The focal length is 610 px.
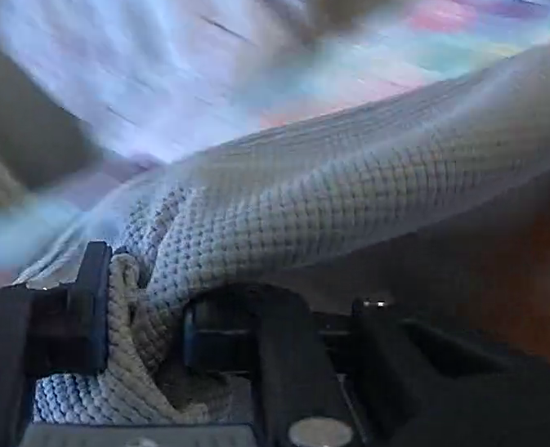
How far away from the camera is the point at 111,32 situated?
3.526 ft

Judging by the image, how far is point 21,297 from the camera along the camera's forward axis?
0.091m

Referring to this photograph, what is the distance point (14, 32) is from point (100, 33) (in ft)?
0.748

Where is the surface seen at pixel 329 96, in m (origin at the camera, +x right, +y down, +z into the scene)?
(0.078, -0.174, 0.839)

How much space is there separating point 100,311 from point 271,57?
93.9cm

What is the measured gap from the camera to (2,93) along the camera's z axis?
58.85 inches

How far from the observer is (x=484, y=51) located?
71.1 centimetres

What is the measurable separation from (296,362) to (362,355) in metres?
0.014

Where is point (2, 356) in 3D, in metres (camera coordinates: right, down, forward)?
(-0.034, 0.019, 0.074)

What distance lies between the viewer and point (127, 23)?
1.042 metres

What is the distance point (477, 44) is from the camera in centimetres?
73.6

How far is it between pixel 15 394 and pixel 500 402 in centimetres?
6.0

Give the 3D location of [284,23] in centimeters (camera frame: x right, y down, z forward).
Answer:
(2.3, -33.8, 101.0)

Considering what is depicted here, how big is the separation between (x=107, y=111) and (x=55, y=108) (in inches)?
15.66

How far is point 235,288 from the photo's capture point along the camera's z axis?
0.108 m

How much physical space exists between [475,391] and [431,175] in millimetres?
50

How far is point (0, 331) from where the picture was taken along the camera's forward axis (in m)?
0.080

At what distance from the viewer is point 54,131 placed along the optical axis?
60.60 inches
